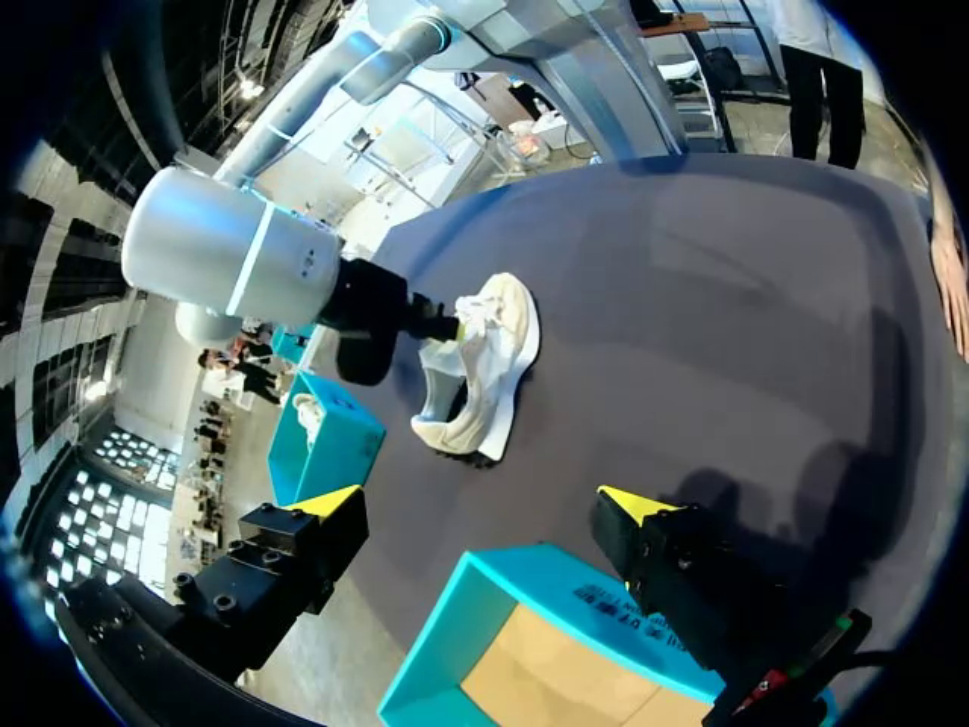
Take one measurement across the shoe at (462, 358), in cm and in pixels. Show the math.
Physical size ≈ 13.7 cm
Edges: (424, 345), (520, 378)
Apparent size = √((520 − 424)² + (378 − 345)²) = 102 px
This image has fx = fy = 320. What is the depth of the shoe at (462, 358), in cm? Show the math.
Depth = focal length × physical size ÷ apparent size = 320 × 13.7 ÷ 102 = 43.0 cm
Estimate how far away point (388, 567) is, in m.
0.481
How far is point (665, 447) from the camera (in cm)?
28.8
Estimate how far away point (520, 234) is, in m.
0.587
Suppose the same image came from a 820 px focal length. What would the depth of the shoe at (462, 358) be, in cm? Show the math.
Depth = focal length × physical size ÷ apparent size = 820 × 13.7 ÷ 102 = 110.1 cm
